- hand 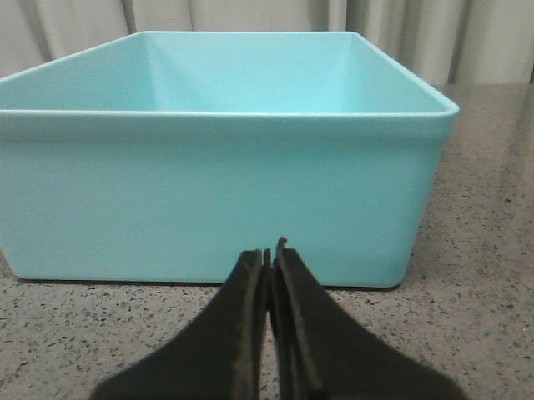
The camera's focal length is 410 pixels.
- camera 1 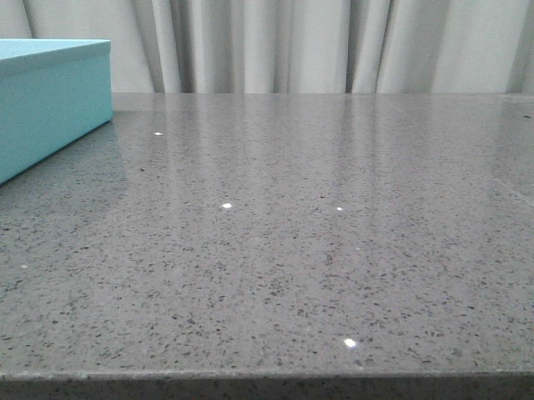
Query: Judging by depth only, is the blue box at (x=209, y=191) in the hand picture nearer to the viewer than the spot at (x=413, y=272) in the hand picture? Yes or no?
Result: yes
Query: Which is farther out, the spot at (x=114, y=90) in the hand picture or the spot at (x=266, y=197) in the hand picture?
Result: spot at (x=114, y=90) in the hand picture
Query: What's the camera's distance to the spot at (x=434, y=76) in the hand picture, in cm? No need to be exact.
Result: 67
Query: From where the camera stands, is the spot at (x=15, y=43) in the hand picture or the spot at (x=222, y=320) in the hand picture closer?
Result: spot at (x=222, y=320) in the hand picture
